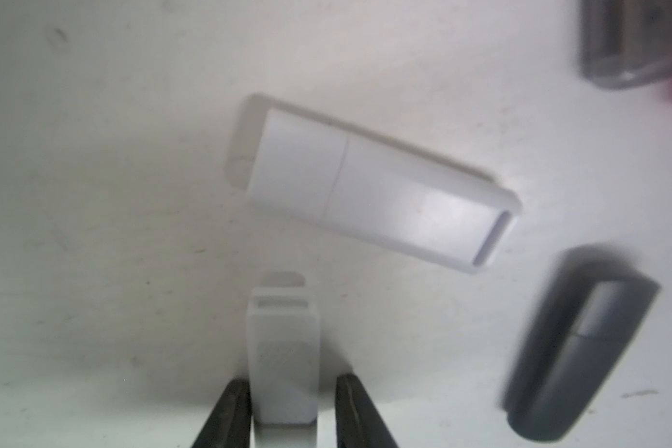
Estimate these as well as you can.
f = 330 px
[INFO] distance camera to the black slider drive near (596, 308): 0.073 m
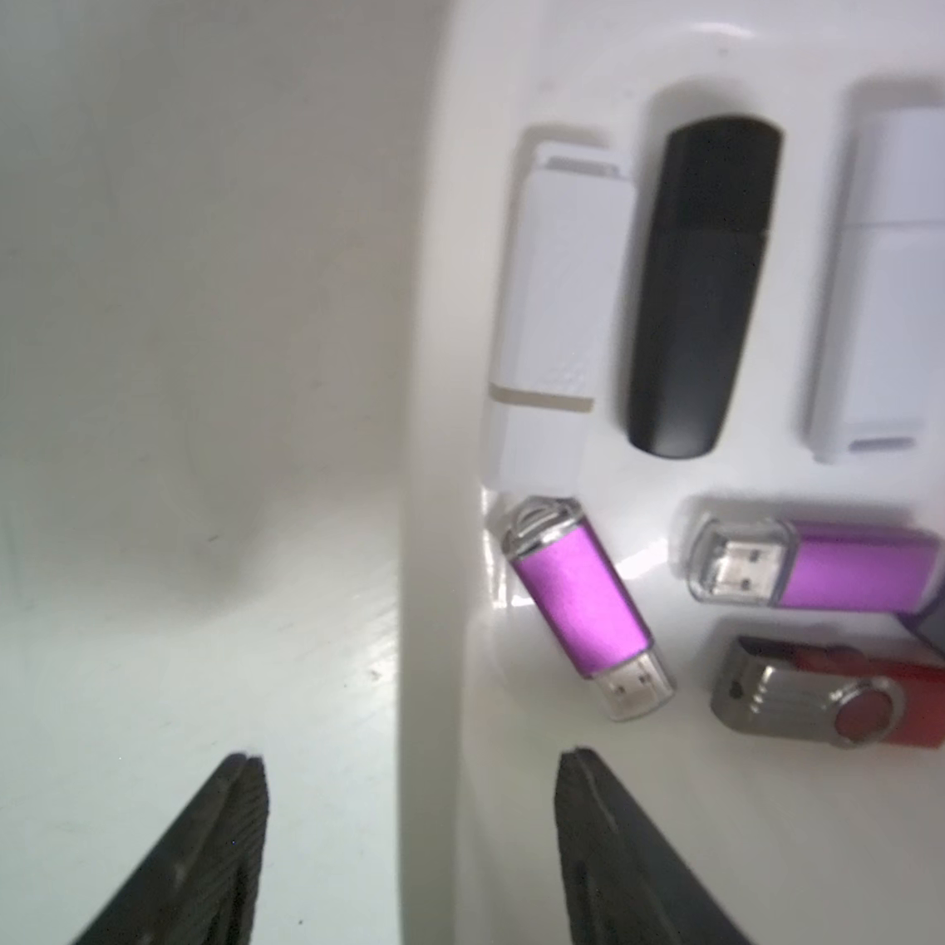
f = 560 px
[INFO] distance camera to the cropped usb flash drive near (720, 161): 0.089 m
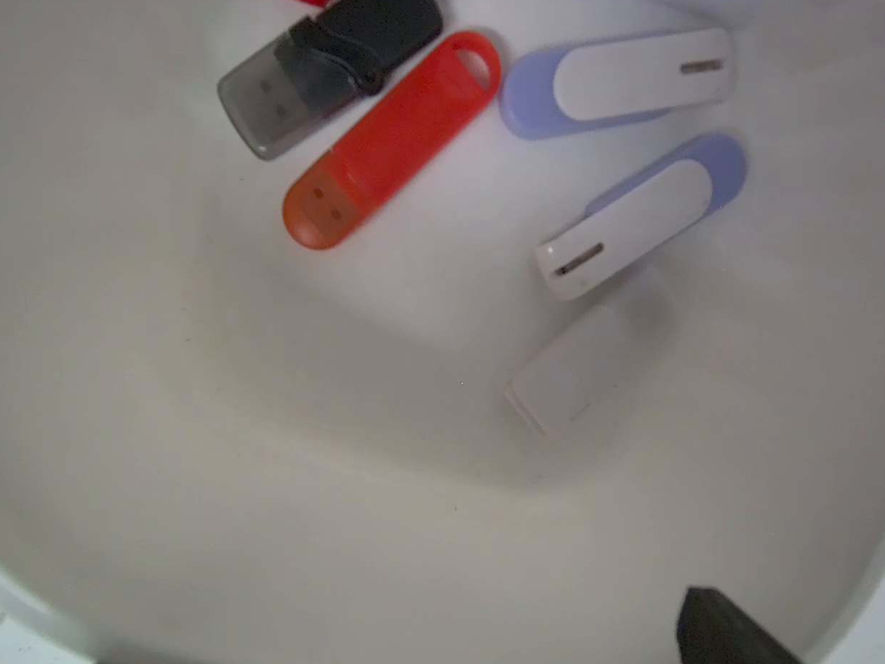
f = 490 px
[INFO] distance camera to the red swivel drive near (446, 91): 0.121 m
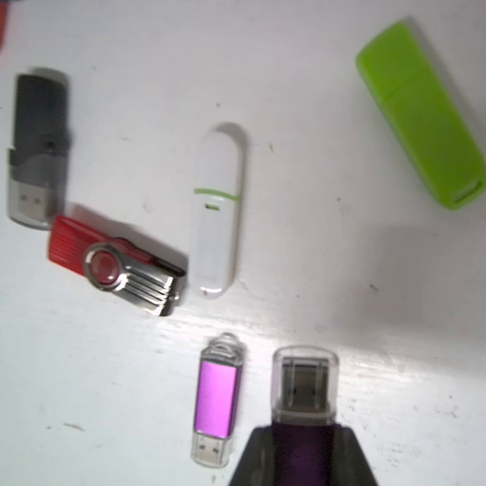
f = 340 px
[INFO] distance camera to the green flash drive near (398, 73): 0.105 m
